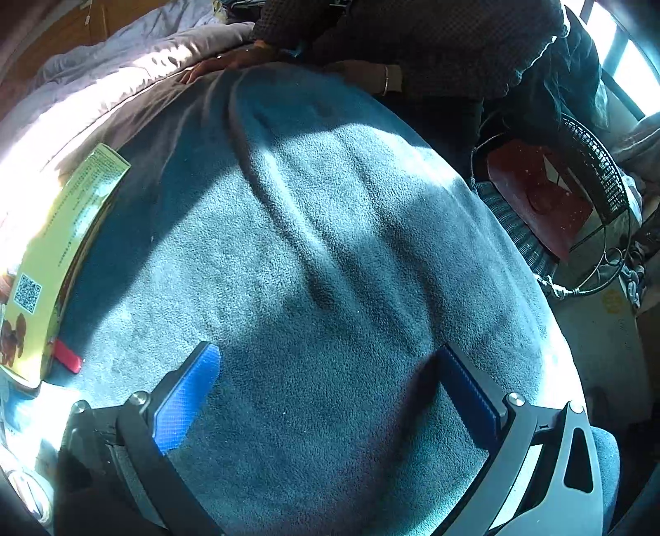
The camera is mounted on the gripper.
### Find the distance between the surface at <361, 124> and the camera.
14.2 centimetres

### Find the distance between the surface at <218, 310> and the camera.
13.2 centimetres

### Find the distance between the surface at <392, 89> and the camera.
20.9 centimetres

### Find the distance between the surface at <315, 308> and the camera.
12.7 centimetres

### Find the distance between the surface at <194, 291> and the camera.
13.7 centimetres

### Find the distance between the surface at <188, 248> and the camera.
14.3 centimetres

